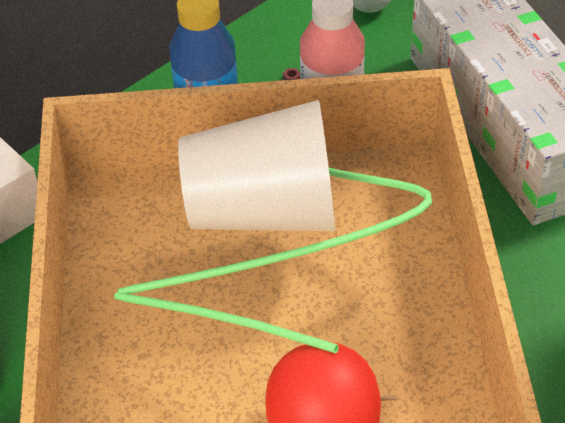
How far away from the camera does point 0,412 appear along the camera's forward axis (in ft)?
2.640

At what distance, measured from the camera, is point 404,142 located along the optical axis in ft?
3.118

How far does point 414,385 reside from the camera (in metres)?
0.807

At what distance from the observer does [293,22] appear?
41.91 inches

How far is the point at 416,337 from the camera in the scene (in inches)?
32.80

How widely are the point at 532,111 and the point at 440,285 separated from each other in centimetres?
14.3

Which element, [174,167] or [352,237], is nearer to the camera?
[352,237]

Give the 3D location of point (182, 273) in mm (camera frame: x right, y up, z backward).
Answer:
(-72, -44, -876)

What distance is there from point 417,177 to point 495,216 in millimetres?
67

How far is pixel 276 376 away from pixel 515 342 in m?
0.146

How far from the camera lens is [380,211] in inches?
35.84

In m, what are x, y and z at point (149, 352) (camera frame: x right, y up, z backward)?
(-0.090, -0.096, -0.831)

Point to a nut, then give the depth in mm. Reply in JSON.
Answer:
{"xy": [291, 73], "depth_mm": 1016}

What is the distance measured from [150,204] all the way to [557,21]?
572 mm

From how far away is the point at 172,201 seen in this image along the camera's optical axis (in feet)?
3.028

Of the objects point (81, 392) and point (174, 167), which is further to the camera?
point (174, 167)

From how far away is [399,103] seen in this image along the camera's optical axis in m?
0.919

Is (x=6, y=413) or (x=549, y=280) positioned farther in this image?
(x=549, y=280)
